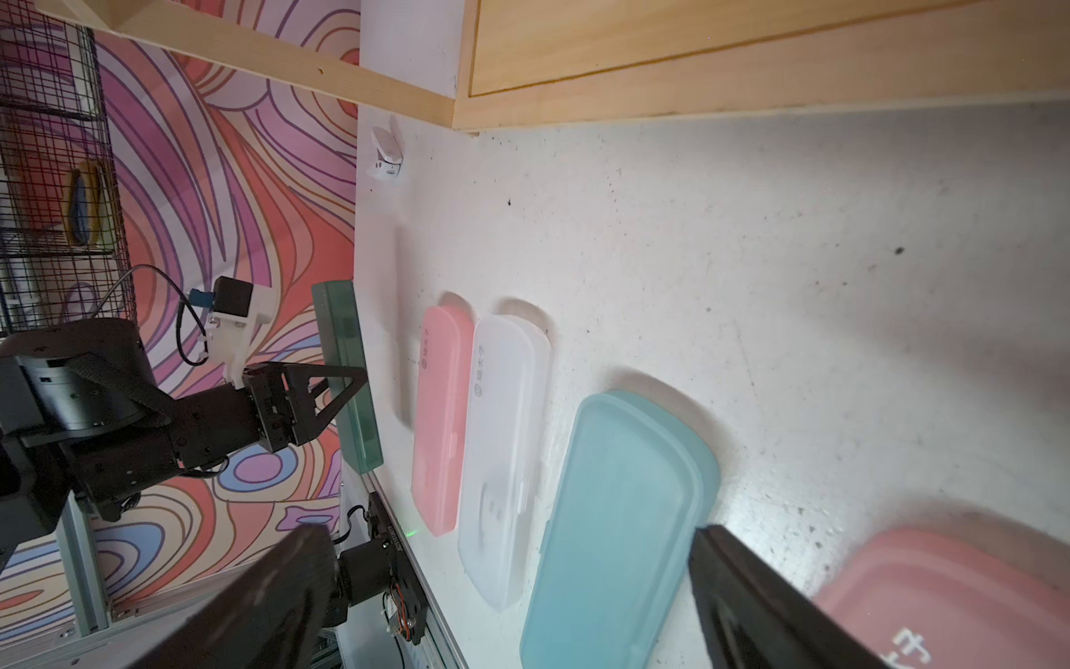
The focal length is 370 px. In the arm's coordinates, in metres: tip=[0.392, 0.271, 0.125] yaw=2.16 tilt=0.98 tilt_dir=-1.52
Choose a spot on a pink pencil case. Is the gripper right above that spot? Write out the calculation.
Pink pencil case: at (447, 330)
Spot straight below the gripper: (719, 455)
Offset right in the image ≈ -0.229 m
Offset up in the image ≈ 0.047 m
Image right, in the arm's axes = (cos(yaw), sin(yaw)) = (cos(2.16), sin(2.16)) = (-0.556, 0.831)
Image up, in the arm's axes = (-sin(yaw), cos(yaw)) = (-0.831, -0.556)
Move = offset right × image right + offset up × image up = -0.229 × (-0.556, 0.831) + 0.047 × (-0.831, -0.556) = (0.088, -0.216) m
Target = tip + move = (0.392, 0.271) + (0.088, -0.216) = (0.480, 0.055) m
Distance to move = √(0.088² + (-0.216)²) = 0.233 m
Lined up (within 0.02 m)? 0.233 ≥ 0.02, so no
